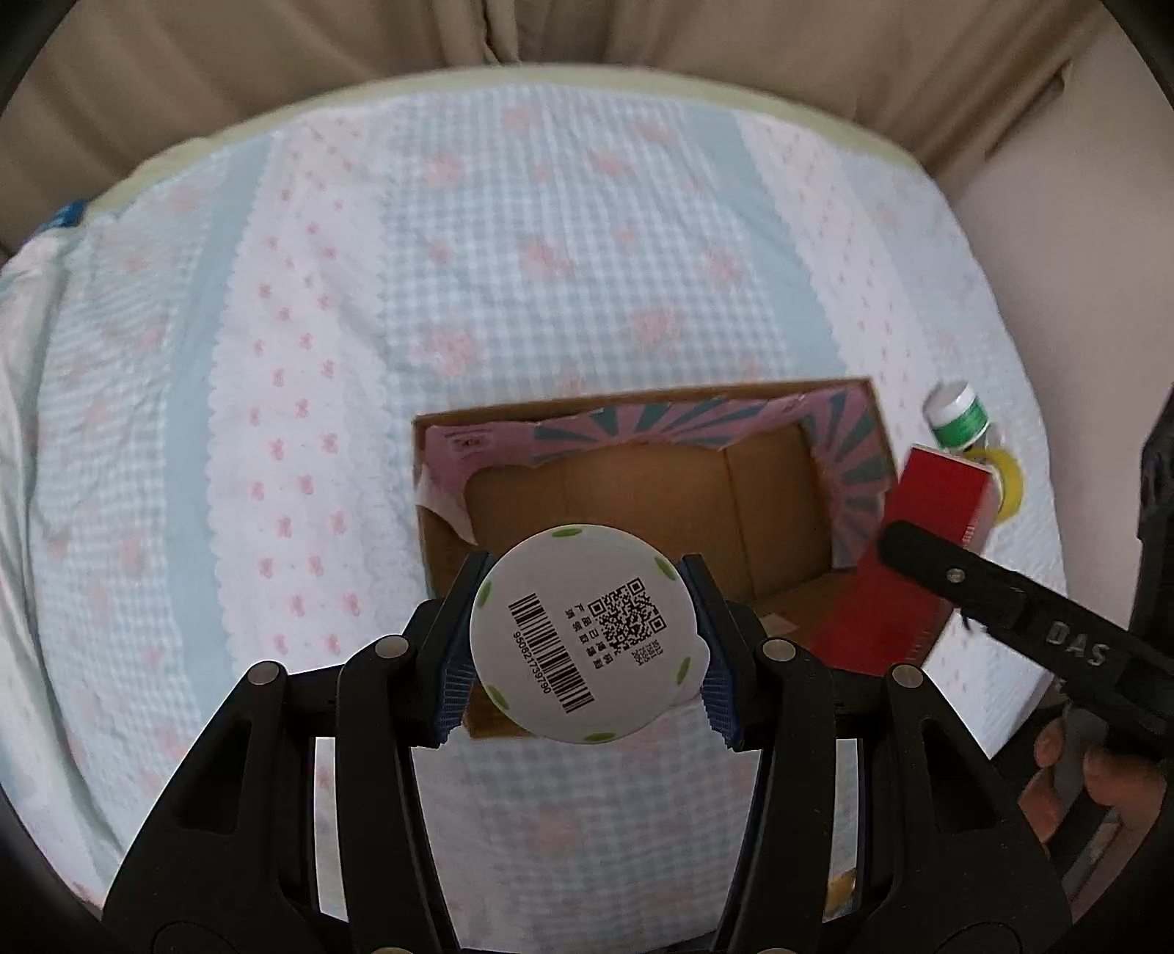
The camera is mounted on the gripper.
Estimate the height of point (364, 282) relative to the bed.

approx. 0.0 cm

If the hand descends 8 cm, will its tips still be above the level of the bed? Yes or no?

yes

